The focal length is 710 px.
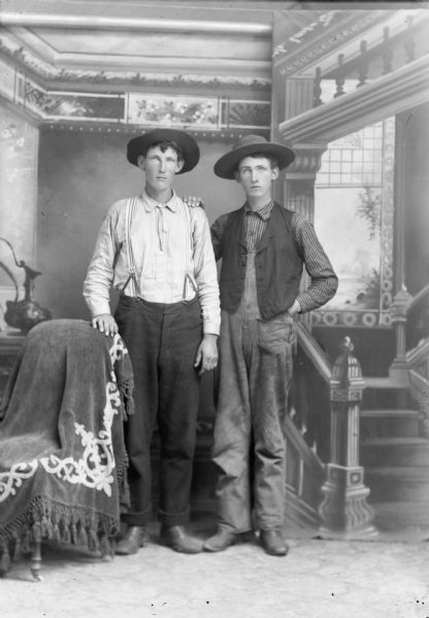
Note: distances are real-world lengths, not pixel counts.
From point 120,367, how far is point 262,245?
0.91 m

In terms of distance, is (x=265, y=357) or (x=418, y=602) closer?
(x=418, y=602)

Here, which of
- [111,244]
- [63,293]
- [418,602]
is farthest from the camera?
[63,293]

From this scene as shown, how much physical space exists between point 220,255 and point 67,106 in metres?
1.28

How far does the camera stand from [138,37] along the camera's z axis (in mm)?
4039

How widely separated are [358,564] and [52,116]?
2.90 metres

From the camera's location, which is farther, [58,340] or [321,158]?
[321,158]

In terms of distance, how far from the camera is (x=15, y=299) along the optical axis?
4.04 metres

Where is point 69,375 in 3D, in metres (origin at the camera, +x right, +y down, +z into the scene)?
(-0.65, 0.30, 3.19)

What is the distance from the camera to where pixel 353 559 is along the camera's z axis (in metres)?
3.46

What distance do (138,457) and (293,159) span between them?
1.66m

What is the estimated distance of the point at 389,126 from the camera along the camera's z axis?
3.89 m

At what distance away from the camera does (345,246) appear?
12.9 feet

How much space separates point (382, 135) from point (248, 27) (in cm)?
97

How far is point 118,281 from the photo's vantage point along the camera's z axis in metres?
3.45

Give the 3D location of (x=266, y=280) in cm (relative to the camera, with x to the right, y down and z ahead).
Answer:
(25, -14, 346)

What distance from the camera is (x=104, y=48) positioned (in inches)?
159

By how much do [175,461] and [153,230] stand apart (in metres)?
1.14

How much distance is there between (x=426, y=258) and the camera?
3883 mm

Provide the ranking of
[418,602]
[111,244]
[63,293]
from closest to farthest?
[418,602]
[111,244]
[63,293]

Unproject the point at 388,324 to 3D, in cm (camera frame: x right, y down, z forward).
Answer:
(97, 9, 395)

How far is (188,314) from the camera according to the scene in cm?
342

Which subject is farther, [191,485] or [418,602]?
[191,485]
